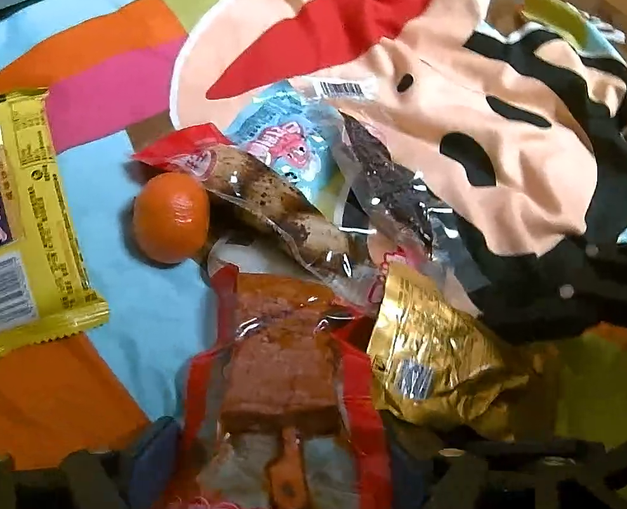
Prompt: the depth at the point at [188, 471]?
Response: About 123 millimeters

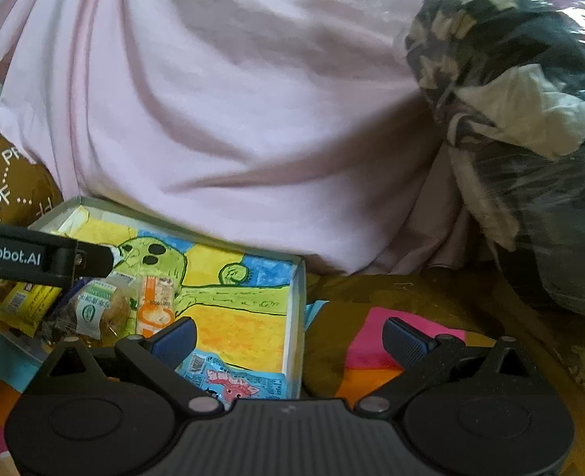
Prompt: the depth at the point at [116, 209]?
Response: About 356 millimeters

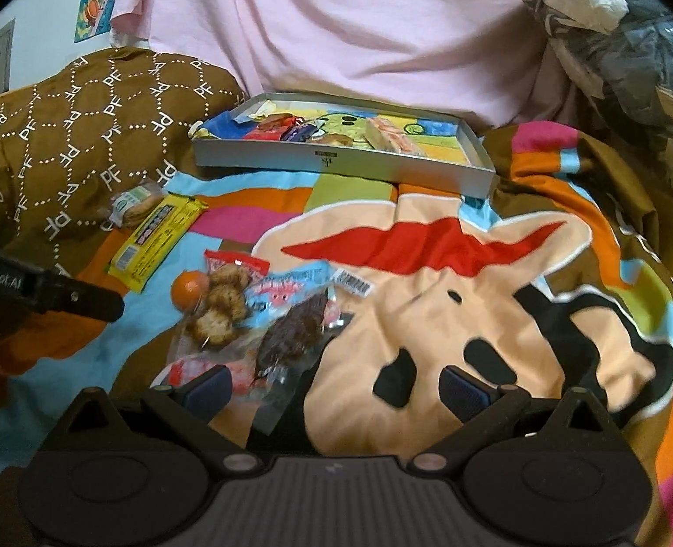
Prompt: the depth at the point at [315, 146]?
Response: About 316 millimeters

